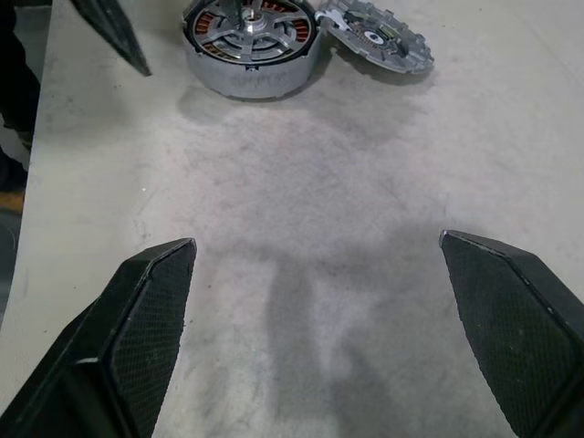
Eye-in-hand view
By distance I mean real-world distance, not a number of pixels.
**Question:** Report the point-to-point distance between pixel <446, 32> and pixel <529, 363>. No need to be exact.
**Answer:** about 29 centimetres

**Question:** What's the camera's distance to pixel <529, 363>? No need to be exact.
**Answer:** about 7 centimetres

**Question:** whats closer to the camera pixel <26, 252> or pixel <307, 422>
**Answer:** pixel <307, 422>

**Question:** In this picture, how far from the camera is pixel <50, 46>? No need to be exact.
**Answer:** about 24 centimetres

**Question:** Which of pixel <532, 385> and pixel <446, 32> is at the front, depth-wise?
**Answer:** pixel <532, 385>

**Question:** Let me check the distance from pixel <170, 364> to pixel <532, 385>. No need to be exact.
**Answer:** about 7 centimetres

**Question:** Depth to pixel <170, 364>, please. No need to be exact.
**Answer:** about 8 centimetres

